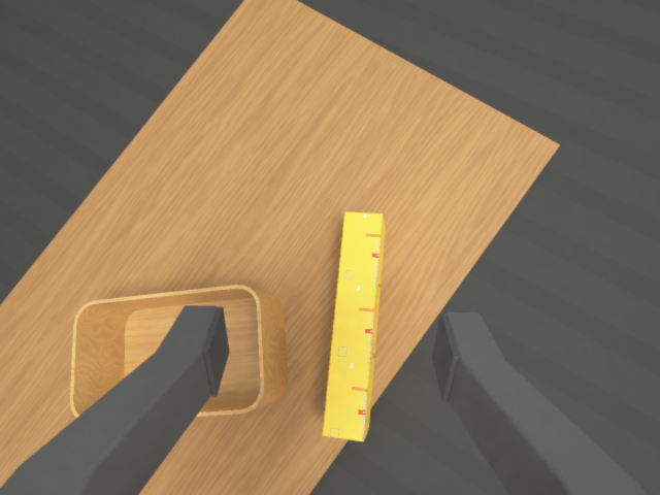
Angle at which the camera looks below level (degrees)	75
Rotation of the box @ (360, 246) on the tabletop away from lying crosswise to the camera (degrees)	84
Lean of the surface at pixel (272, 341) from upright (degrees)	0
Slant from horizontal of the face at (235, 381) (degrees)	0
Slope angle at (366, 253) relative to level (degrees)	0
